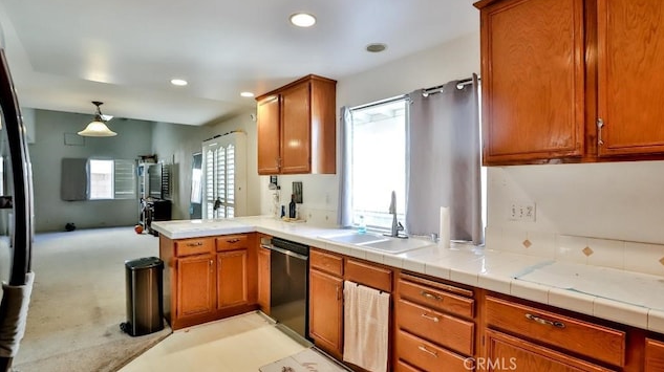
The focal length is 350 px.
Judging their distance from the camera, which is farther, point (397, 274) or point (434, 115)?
point (434, 115)

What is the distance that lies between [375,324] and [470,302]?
2.29ft

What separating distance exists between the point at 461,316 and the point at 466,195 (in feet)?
2.93

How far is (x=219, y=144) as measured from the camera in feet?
18.6

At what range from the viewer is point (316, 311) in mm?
2695

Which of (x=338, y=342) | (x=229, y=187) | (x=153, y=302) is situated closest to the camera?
(x=338, y=342)

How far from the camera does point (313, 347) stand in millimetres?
2780

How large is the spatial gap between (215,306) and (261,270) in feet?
1.72

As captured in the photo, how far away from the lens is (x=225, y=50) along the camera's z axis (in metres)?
2.70

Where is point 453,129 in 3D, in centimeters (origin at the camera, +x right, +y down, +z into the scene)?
(85, -40, 242)

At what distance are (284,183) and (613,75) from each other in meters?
3.29

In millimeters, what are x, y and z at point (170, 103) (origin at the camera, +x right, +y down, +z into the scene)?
(-2264, -1162, 4862)

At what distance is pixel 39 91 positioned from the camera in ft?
14.0

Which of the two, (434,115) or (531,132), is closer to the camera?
(531,132)

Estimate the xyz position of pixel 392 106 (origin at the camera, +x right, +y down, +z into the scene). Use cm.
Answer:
(53, -69, 301)

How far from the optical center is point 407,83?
110 inches

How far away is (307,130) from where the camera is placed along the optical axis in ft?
11.0

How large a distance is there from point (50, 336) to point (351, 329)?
260 cm

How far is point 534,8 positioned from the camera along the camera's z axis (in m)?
1.74

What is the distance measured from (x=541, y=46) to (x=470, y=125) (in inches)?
27.7

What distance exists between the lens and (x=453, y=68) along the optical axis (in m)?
2.47

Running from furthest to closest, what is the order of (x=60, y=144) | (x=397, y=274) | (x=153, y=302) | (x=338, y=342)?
(x=60, y=144) > (x=153, y=302) > (x=338, y=342) > (x=397, y=274)

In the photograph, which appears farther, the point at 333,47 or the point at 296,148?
the point at 296,148
